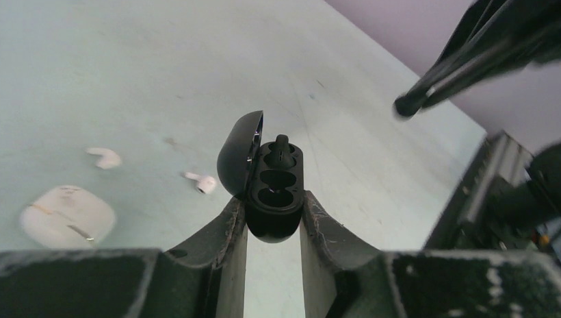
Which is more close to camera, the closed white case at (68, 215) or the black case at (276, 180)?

Should be the black case.

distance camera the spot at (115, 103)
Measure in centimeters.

The spot at (115, 103) sits about 31 centimeters away.

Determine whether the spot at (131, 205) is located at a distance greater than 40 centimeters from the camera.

No

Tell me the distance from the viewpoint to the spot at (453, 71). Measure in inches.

Looks like 7 inches.

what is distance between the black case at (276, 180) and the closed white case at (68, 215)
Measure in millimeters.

My estimate is 167 millimeters.

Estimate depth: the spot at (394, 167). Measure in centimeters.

43 centimeters or so.

